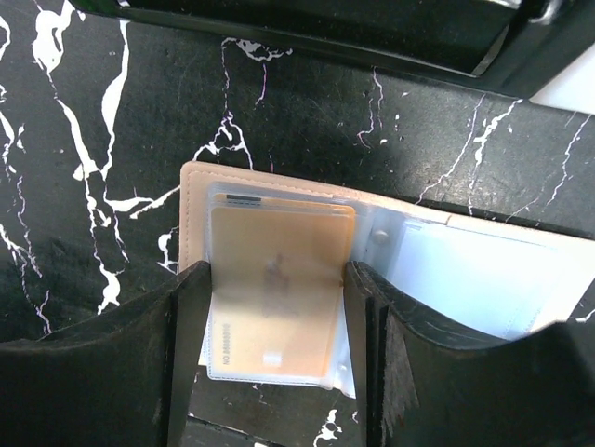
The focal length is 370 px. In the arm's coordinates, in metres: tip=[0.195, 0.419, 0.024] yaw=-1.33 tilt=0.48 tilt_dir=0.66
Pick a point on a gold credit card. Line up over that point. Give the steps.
Gold credit card: pixel (279, 264)
Spot straight below the gripper: (278, 268)
Error right in the picture ≈ 0.001 m
Error up in the picture ≈ 0.003 m
Picture right, in the arm's axes = (cos(yaw), sin(yaw)) = (cos(-1.33), sin(-1.33)) = (0.238, -0.971)
Picture up, in the arm's axes = (-sin(yaw), cos(yaw)) = (0.971, 0.238)
Move = error right × picture right + error up × picture up = 0.001 × (0.238, -0.971) + 0.003 × (0.971, 0.238) = (0.003, 0.000) m
Target = tip + move = (0.195, 0.419) + (0.003, 0.000) = (0.198, 0.419) m
Length of the move = √(0.003² + 0.000²) = 0.003 m
Lined up before moving (within 0.02 m)? 0.003 < 0.02, so yes
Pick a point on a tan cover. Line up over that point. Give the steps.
Tan cover: pixel (192, 210)
Spot straight below the gripper: (278, 268)
Error right in the picture ≈ -0.035 m
Error up in the picture ≈ 0.022 m
Picture right, in the arm's axes = (cos(yaw), sin(yaw)) = (cos(-1.33), sin(-1.33)) = (0.238, -0.971)
Picture up, in the arm's axes = (-sin(yaw), cos(yaw)) = (0.971, 0.238)
Move = error right × picture right + error up × picture up = -0.035 × (0.238, -0.971) + 0.022 × (0.971, 0.238) = (0.013, 0.039) m
Target = tip + move = (0.195, 0.419) + (0.013, 0.039) = (0.208, 0.458) m
Length of the move = √(0.013² + 0.039²) = 0.041 m
Lined up before moving (within 0.02 m)? 0.041 ≥ 0.02, so no
